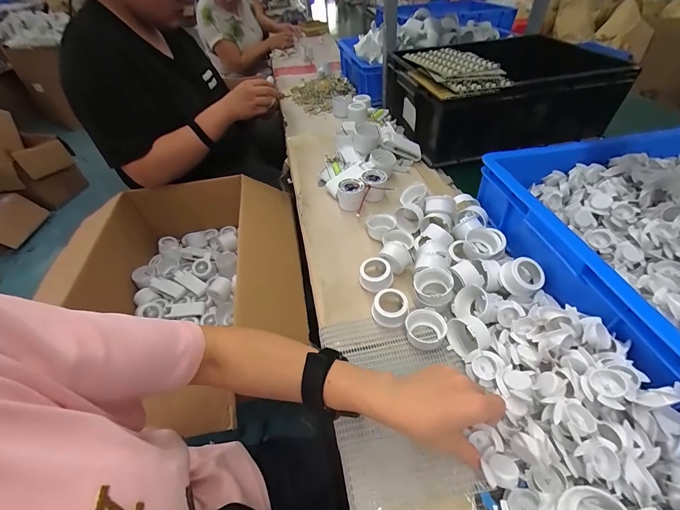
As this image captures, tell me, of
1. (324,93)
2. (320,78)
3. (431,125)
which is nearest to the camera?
(431,125)

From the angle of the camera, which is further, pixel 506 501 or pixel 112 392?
pixel 506 501

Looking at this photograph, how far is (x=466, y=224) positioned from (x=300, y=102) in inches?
31.11

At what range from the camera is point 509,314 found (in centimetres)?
41.5

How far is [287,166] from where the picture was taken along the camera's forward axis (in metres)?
0.877

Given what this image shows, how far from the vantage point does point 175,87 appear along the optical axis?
0.951 metres

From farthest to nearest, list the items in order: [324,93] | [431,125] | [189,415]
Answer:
[324,93], [431,125], [189,415]

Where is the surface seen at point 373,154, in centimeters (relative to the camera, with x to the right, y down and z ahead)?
(7.5, -22.6, 69.5)

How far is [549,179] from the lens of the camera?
21.84 inches

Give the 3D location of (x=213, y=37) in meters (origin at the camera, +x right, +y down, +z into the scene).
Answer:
(-0.603, -1.038, 1.478)

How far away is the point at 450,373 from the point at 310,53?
152.9 cm

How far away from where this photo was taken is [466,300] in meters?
0.453

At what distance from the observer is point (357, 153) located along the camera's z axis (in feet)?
2.445

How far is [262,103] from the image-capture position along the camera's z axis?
858mm

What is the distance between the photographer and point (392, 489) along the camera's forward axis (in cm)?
31.5

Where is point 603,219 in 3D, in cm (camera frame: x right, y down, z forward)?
(41.5, -5.6, 48.9)

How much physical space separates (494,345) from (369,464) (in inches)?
8.02

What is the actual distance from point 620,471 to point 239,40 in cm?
197.3

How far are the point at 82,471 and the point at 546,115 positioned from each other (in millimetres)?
944

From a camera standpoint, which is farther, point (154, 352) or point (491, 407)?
point (491, 407)

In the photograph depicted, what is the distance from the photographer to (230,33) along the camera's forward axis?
60.34 inches

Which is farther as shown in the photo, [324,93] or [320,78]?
[320,78]

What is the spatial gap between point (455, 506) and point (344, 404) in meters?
0.150
